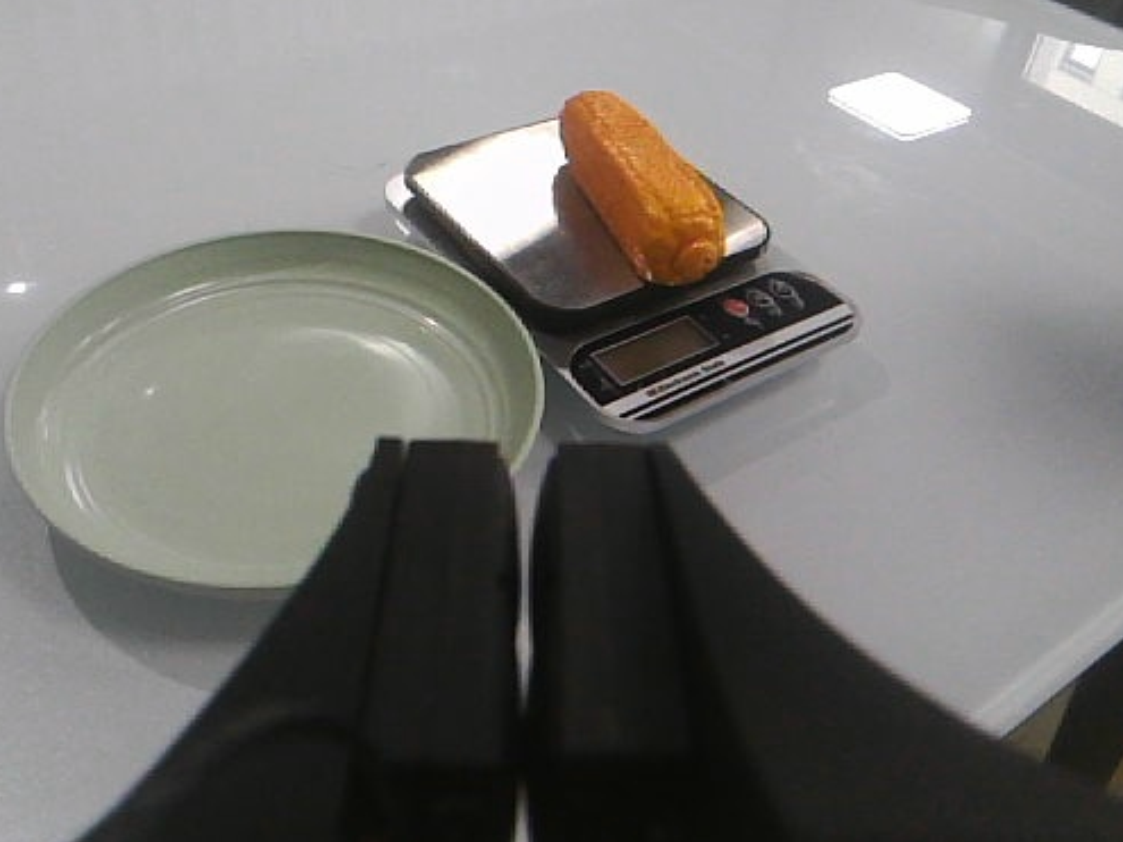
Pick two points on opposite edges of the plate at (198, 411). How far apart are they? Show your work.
True size ~ 19.3 cm
Opposite edges: (44, 514), (481, 284)
Apparent size = sqrt((481 - 44)**2 + (514 - 284)**2) = 494 px
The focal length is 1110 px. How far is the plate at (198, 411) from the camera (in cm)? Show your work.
Depth = focal length * true size / apparent size = 1110 * 19.3 / 494 = 43.4 cm
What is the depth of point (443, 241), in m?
0.51
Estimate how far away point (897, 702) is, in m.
0.07
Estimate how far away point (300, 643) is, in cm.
8.0
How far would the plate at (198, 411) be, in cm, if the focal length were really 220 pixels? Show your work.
Depth = focal length * true size / apparent size = 220 * 19.3 / 494 = 8.6 cm
